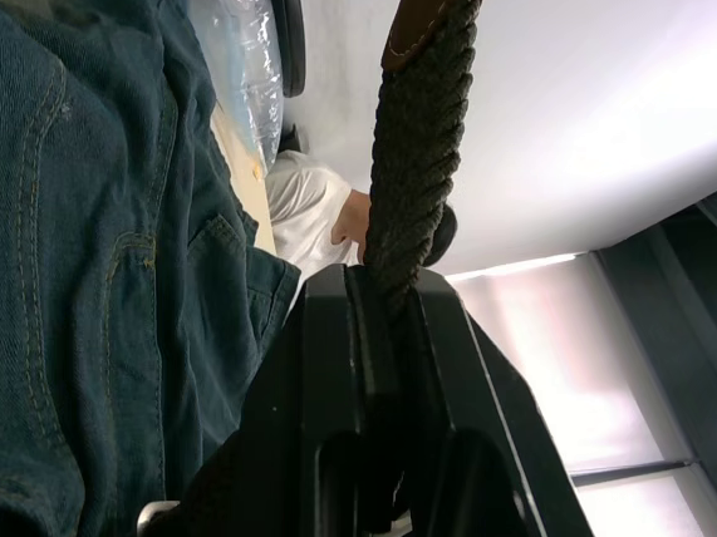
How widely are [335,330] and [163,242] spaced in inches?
8.55

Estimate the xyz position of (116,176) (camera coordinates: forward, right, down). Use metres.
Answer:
(0.213, -0.107, -0.041)

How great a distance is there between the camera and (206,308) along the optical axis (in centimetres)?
33.9

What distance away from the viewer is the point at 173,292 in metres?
0.25

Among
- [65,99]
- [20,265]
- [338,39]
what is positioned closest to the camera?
[20,265]

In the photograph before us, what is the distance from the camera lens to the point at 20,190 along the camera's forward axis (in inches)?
5.68

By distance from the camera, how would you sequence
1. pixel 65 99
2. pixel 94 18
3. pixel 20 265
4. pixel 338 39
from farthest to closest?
pixel 338 39
pixel 94 18
pixel 65 99
pixel 20 265

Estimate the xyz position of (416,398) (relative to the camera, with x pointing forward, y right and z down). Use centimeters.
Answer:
(6.4, 0.7, 1.6)

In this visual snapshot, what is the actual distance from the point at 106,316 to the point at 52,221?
0.138 ft

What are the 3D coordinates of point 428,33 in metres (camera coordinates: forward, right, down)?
(0.076, 0.011, -0.037)

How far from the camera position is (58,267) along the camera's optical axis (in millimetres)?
161

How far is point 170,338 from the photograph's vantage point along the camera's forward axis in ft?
0.80

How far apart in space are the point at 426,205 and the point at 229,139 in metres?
0.59

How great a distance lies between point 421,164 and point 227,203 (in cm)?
29.6

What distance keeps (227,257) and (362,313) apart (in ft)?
0.95

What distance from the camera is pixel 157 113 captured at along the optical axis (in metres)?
0.26

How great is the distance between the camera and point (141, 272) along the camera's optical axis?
0.738 feet

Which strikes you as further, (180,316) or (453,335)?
(180,316)

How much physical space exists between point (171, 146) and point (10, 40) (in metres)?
0.14

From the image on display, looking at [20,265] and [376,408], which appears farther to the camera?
[20,265]

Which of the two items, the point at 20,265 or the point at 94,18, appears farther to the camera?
the point at 94,18

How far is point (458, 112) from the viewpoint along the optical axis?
73 millimetres

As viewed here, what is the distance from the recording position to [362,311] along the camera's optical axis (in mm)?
73
